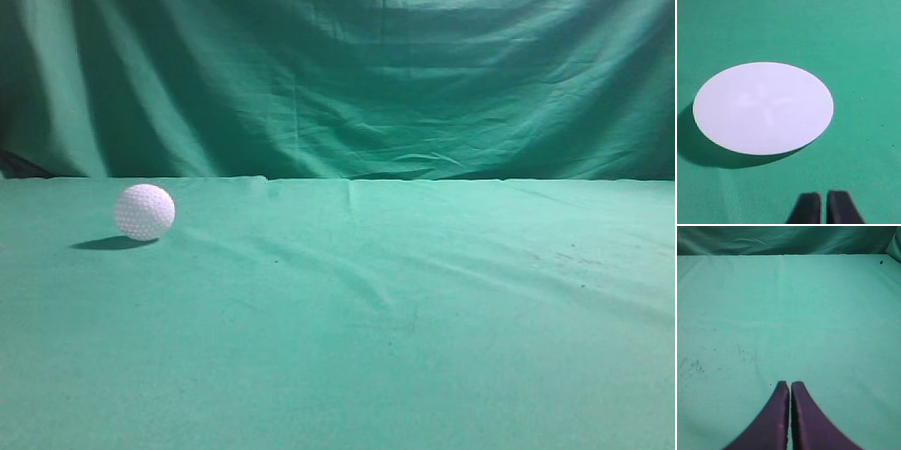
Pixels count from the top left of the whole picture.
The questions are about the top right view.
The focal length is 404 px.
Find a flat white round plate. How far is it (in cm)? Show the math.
Position in the image: (763, 108)
Endpoints: (693, 108), (833, 108)
Apparent size = 833 - 693 = 140 px
Physical size ~ 11.8 cm
Depth = focal length * physical size / apparent size = 404 * 11.8 / 140 = 34.1 cm
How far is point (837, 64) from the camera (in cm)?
39.7
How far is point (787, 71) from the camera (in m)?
0.38
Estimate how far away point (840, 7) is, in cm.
49.0
